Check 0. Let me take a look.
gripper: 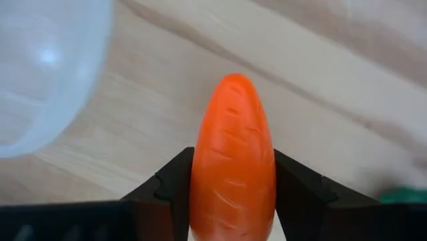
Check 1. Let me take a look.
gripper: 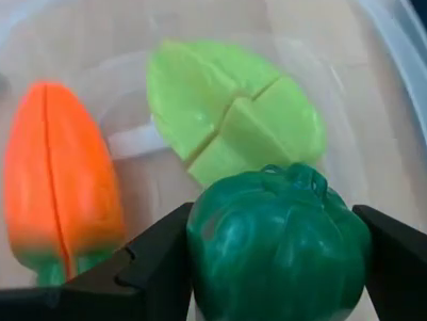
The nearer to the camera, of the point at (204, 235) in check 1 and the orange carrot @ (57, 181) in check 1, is the point at (204, 235) in check 1.
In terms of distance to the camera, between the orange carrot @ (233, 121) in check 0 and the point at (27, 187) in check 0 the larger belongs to the point at (27, 187) in check 0.
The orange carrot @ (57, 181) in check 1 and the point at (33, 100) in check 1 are 0.04 metres apart.
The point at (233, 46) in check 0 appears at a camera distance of 0.16 metres.
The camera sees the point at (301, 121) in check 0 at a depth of 0.17 metres.
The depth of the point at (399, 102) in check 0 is 0.16 metres.
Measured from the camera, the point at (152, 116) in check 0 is 0.17 metres away.
